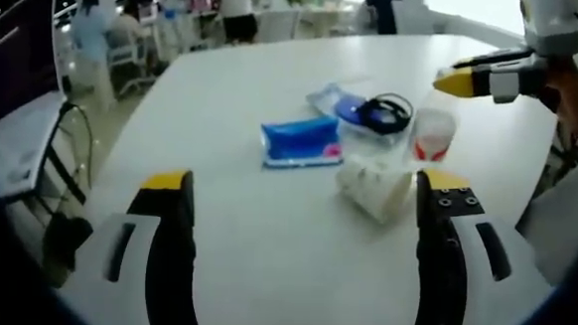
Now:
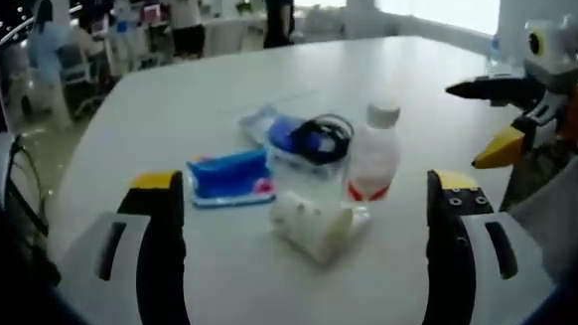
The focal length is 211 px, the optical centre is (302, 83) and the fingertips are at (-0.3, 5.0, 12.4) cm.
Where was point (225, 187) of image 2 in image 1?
[297, 149]
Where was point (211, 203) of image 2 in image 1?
[282, 163]
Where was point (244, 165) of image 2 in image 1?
[317, 130]
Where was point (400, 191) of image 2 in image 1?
[451, 163]
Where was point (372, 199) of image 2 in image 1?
[433, 159]
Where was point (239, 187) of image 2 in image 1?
[310, 149]
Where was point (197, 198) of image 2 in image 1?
[269, 158]
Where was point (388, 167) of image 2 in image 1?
[448, 133]
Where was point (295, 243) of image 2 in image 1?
[357, 203]
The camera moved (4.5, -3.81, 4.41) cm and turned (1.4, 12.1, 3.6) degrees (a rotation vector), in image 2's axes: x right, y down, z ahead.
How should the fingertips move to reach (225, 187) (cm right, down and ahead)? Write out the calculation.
Same point in image 1: (297, 149)
Lens distortion: too large to triangulate
Estimated depth ≈ 27.6 cm
Right of the camera ≈ -11.7 cm
Down from the camera ≈ 15.7 cm
Offset = (right, down, depth) − fingertips = (-11.7, 15.7, 27.6) − (-0.3, 5.0, 12.4) = (-11.4, 10.7, 15.2) cm
Would closing now pinch that exact spot? no
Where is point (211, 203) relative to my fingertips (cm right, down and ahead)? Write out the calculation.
Same point in image 1: (282, 163)
Lens distortion: too large to triangulate
Estimated depth ≈ 24.6 cm
Right of the camera ≈ -13.2 cm
Down from the camera ≈ 17.1 cm
Offset = (right, down, depth) − fingertips = (-13.2, 17.1, 24.6) − (-0.3, 5.0, 12.4) = (-12.9, 12.1, 12.2) cm
Would closing now pinch that exact spot? no
